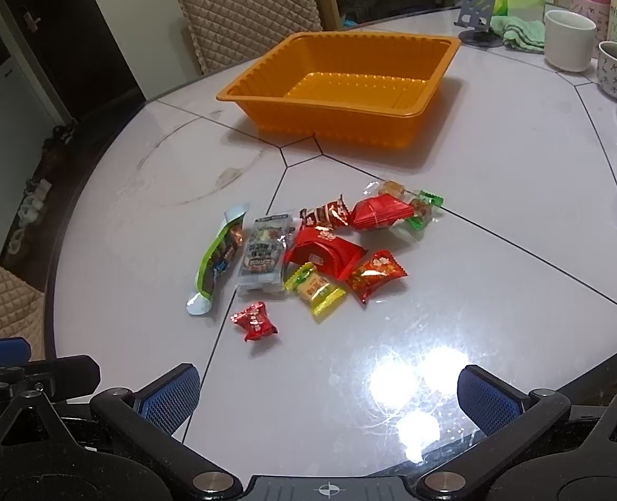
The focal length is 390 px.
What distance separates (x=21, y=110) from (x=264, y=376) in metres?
3.028

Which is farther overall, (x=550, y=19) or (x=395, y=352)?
(x=550, y=19)

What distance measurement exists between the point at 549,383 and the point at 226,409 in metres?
0.252

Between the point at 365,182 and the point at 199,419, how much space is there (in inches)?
11.17

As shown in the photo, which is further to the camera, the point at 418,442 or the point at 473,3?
the point at 473,3

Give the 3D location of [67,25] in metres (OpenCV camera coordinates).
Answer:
(-1.830, -1.716, 2.202)

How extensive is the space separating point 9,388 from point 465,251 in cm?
34.0

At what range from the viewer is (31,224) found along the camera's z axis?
6.432 feet

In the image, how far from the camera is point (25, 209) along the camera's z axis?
1.992m

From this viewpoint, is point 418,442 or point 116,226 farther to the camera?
point 116,226

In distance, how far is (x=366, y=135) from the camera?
44.2cm

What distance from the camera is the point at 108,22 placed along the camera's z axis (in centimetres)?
118.4

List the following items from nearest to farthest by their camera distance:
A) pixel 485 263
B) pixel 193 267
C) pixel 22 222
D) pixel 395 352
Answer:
pixel 395 352, pixel 485 263, pixel 193 267, pixel 22 222

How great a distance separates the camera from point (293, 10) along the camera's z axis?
1.136 m

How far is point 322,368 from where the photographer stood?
298 mm

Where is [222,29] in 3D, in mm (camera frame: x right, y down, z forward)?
(-291, -729, 1137)

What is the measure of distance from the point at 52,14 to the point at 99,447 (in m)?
3.340

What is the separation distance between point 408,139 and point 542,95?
0.751ft

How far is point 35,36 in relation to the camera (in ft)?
7.168

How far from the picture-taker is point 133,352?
35.1 cm

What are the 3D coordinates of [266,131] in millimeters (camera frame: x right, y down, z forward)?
(-58, -163, 523)

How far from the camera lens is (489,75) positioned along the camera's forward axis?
503 millimetres

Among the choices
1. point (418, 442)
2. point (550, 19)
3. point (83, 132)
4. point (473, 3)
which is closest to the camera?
point (418, 442)
